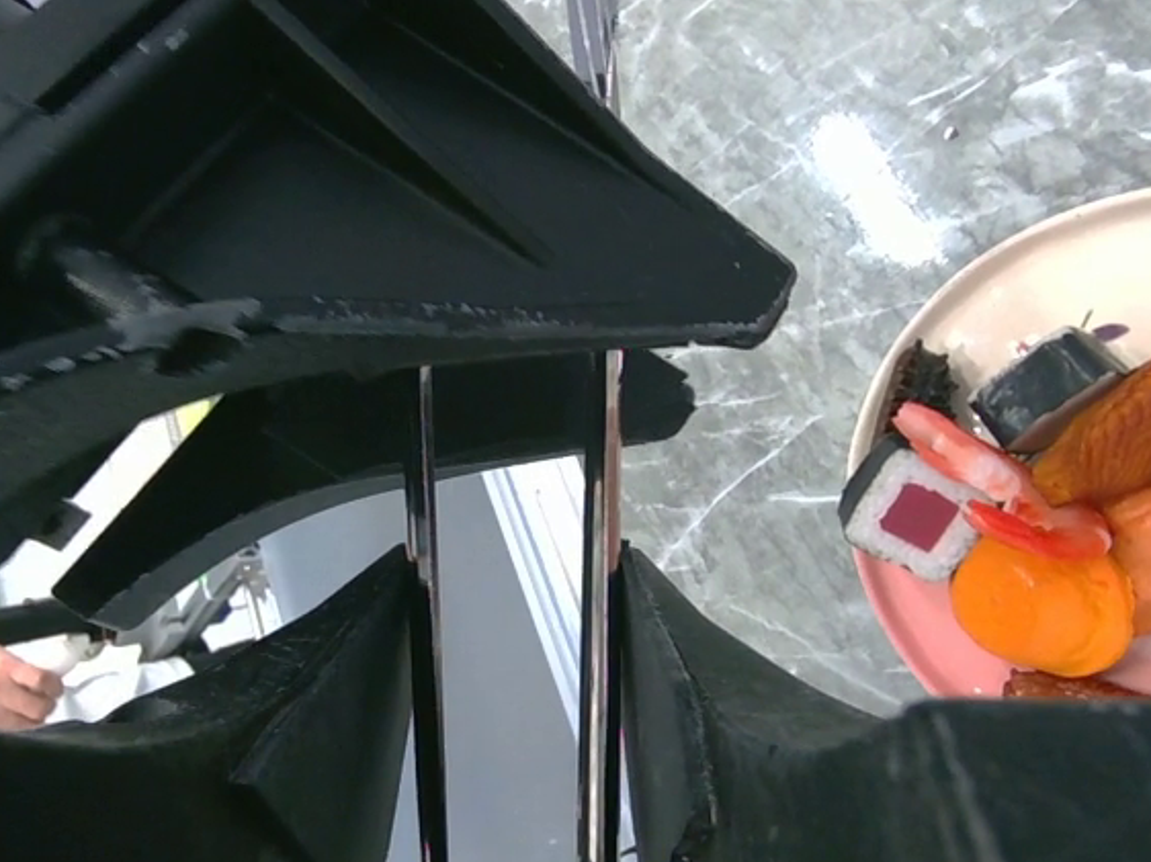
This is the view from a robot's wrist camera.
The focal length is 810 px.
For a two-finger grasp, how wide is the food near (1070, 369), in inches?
0.9
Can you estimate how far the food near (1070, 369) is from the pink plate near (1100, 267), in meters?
0.054
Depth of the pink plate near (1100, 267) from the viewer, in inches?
10.9
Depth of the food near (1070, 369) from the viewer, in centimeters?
25.1
